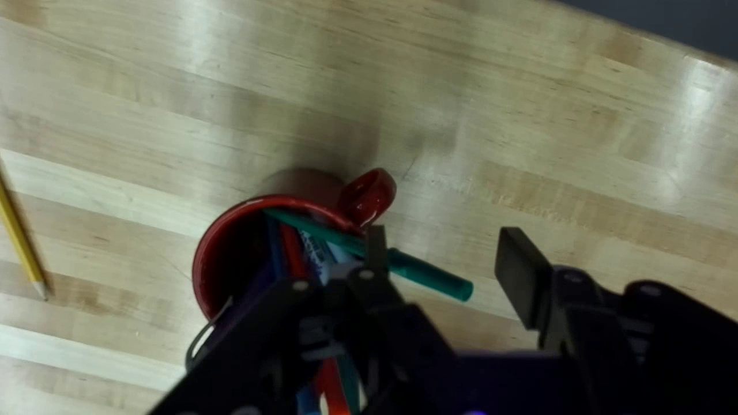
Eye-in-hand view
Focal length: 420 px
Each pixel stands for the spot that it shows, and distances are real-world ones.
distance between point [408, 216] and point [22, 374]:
12.4 inches
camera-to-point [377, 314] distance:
3.9 inches
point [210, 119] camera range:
10.4 inches
